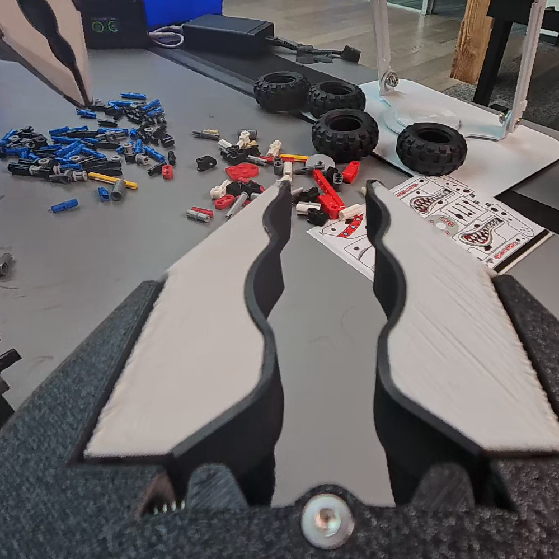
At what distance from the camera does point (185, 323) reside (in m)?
0.088

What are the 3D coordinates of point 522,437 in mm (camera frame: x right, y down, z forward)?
(36, 22, 64)

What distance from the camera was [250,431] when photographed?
74 millimetres

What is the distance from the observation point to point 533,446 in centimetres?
6.3

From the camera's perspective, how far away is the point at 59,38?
1.060 feet

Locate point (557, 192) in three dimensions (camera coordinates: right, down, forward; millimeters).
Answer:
(225, -71, 329)

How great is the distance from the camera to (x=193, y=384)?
7.7cm

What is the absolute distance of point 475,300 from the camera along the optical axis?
0.085 metres

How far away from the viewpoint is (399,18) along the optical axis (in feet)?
11.153

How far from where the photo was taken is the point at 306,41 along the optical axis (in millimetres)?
2855

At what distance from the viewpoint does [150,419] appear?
0.237ft

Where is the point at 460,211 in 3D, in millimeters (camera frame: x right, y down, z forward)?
(133, -51, 308)
